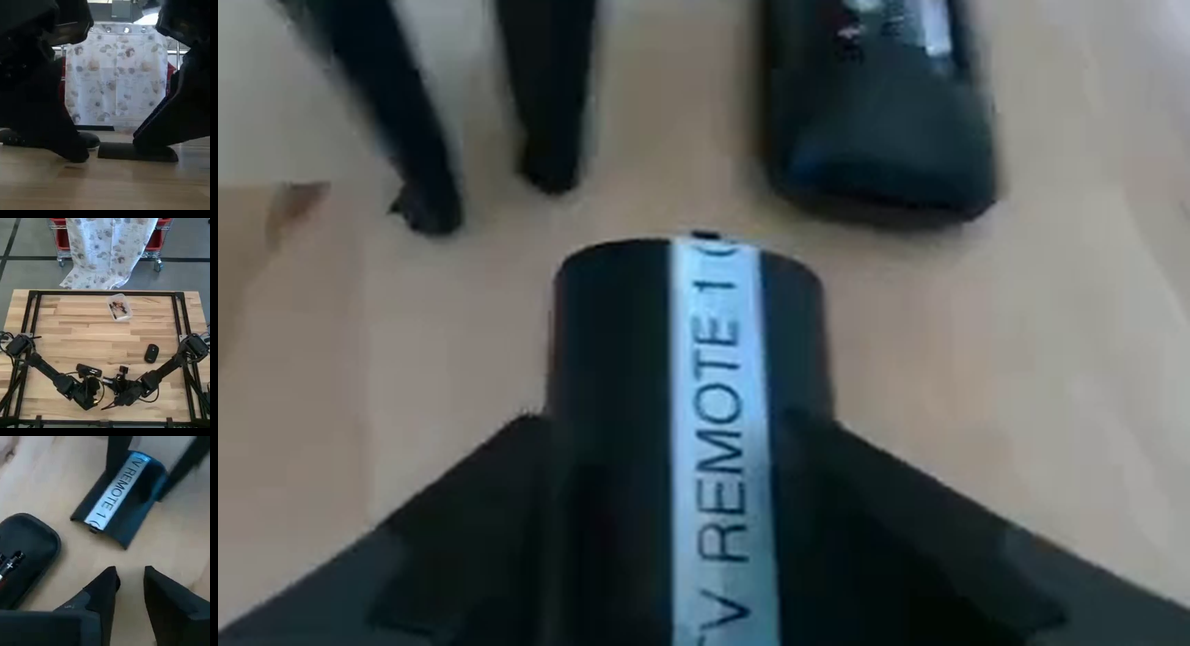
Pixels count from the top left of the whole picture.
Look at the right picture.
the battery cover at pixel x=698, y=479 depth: 0.10 m
